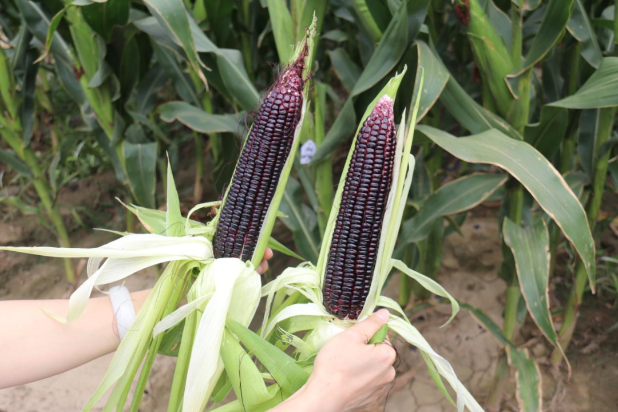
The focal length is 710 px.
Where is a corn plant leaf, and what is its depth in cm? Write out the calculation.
Pixel: (530, 178)
Edges: (422, 125), (594, 244)
Apparent size = √((594 − 422)² + (244 − 125)²) = 209 px
Real size ≈ 33.0 cm
Depth = focal length × real size ÷ apparent size = 710 × 33.0 ÷ 209 = 112.1 cm
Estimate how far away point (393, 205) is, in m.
0.938
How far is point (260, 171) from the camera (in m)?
1.000
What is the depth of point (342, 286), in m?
0.984
